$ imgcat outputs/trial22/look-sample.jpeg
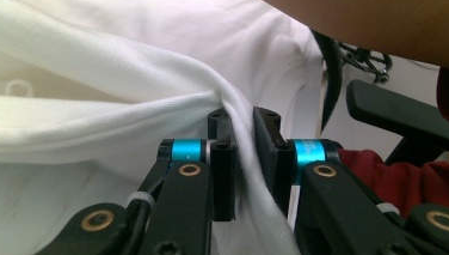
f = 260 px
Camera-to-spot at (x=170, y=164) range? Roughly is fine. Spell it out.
nine centimetres
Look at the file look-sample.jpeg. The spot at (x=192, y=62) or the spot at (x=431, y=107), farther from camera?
the spot at (x=431, y=107)
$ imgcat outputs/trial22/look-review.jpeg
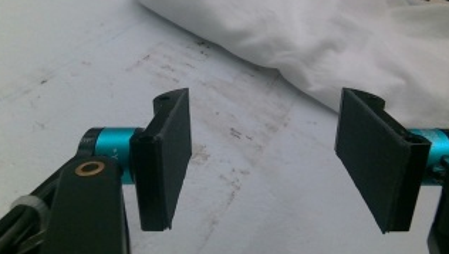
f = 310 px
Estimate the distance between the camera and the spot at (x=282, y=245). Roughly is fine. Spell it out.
sixteen centimetres
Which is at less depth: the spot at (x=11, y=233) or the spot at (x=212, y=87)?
the spot at (x=11, y=233)
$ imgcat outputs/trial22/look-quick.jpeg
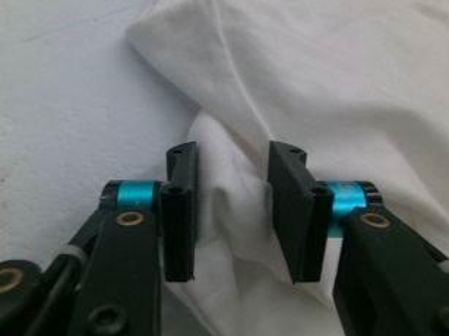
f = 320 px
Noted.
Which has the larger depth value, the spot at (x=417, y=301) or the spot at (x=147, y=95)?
the spot at (x=147, y=95)
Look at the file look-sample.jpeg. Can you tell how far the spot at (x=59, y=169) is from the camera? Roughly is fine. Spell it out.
sixteen centimetres
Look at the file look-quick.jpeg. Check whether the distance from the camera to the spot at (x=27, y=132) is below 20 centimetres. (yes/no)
yes
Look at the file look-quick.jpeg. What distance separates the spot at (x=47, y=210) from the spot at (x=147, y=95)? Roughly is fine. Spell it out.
six centimetres
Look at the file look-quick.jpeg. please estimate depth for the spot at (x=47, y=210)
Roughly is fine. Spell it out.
ten centimetres
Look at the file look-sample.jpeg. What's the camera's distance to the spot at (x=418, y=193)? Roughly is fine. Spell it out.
twenty-nine centimetres
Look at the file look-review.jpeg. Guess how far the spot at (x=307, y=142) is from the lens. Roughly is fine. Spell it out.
twenty-one centimetres
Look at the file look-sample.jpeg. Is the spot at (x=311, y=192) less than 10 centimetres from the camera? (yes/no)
yes
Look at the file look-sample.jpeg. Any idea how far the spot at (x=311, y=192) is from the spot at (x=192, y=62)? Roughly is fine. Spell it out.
nine centimetres
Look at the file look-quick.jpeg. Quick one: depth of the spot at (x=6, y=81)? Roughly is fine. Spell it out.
eleven centimetres
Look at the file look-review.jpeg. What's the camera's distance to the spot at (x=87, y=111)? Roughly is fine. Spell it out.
twenty centimetres
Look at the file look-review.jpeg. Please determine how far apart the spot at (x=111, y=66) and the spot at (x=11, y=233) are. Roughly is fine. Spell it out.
nineteen centimetres
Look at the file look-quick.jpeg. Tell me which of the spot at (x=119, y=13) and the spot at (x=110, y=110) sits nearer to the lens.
the spot at (x=110, y=110)
